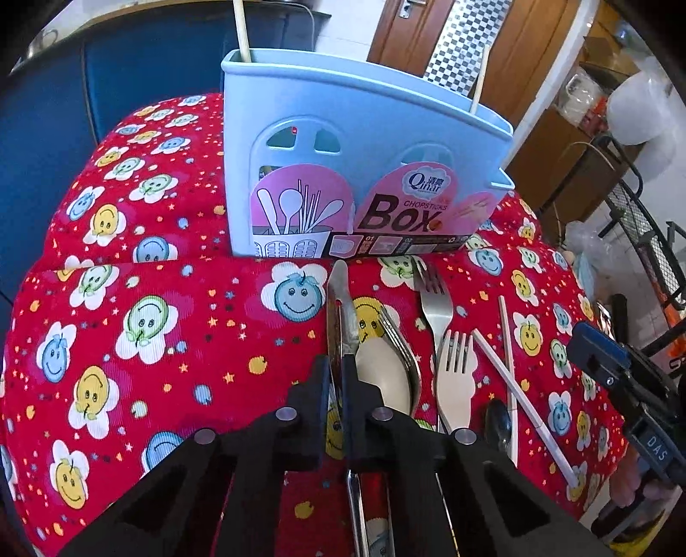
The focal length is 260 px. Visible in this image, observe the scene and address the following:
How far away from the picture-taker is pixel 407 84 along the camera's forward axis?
0.124 meters

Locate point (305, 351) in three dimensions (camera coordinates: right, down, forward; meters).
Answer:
(-0.016, 0.029, 0.130)

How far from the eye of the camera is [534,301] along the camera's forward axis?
0.189 m

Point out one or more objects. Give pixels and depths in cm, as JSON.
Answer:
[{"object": "worktop", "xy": [172, 343], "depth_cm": 11.2}, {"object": "pale blue plastic holder", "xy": [343, 142], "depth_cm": 9.7}]

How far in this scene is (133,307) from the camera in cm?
11.5

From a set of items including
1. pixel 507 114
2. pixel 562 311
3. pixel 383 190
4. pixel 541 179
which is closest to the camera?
pixel 383 190

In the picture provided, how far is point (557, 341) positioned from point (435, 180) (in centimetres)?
18.0

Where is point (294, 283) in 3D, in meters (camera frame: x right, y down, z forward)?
(-0.024, -0.006, 0.147)

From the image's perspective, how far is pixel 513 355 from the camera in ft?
0.507

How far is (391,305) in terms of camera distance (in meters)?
0.154

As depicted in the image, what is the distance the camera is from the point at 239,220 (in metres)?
0.130

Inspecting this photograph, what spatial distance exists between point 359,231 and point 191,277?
0.100m

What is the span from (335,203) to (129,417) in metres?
0.149

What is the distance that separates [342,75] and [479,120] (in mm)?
67

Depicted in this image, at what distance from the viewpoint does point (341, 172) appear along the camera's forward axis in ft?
0.362

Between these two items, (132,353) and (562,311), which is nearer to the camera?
(132,353)

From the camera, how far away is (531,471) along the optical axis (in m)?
0.109

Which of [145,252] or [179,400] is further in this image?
[145,252]
